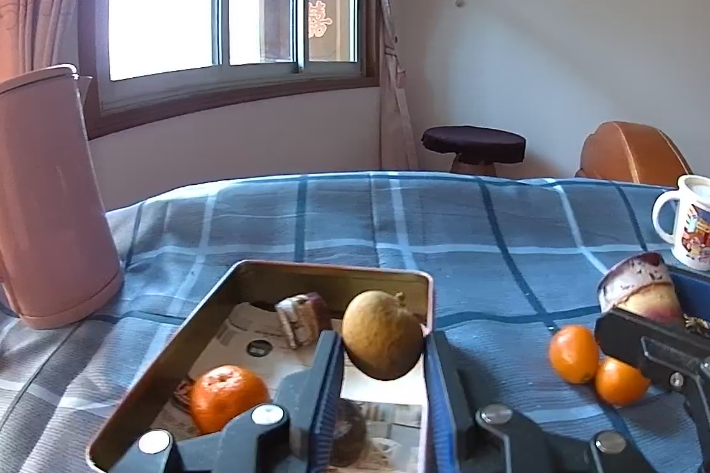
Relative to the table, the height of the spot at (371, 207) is 30 mm.
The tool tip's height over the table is 91 mm.
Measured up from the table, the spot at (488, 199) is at 36 mm.
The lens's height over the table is 183 mm.
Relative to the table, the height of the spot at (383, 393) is 0 mm.
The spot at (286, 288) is 19 mm above the table.
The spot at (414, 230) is 17 mm above the table.
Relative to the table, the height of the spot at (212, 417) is 29 mm.
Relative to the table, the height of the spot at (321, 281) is 29 mm.
